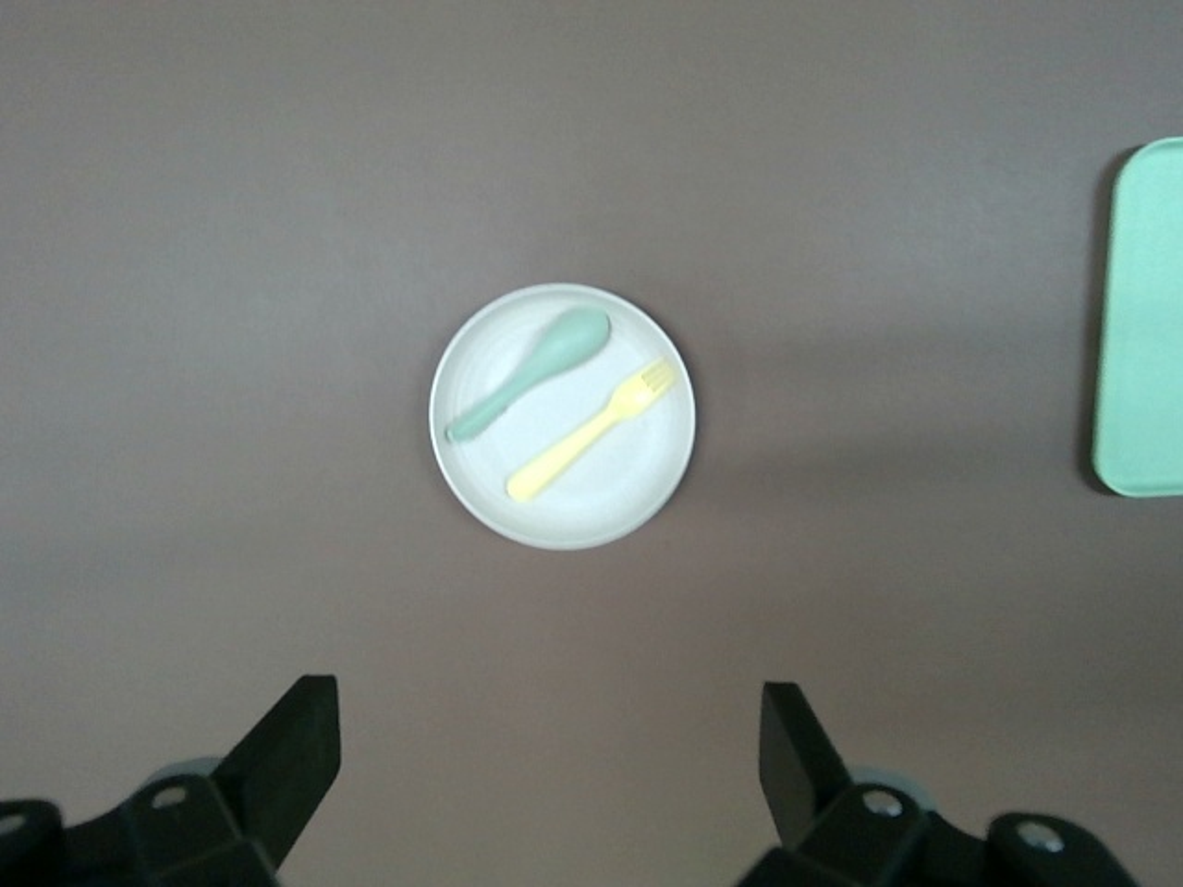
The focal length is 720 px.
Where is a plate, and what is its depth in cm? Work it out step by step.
Pixel: (618, 485)
Endpoints: (429, 415), (694, 415)
Apparent span = 694 - 429 = 265 px
Physical span ≈ 20.0 cm
Depth = focal length × physical span / apparent span = 720 × 20.0 / 265 = 54.3 cm
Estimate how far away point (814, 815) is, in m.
0.114
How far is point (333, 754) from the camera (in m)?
0.152
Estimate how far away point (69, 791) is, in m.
0.615
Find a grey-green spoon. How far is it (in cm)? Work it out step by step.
Pixel: (573, 340)
Endpoints: (446, 433), (606, 313)
Apparent span = √((606 - 446)² + (433 - 313)²) = 200 px
Physical span ≈ 15.1 cm
Depth = focal length × physical span / apparent span = 720 × 15.1 / 200 = 54.4 cm
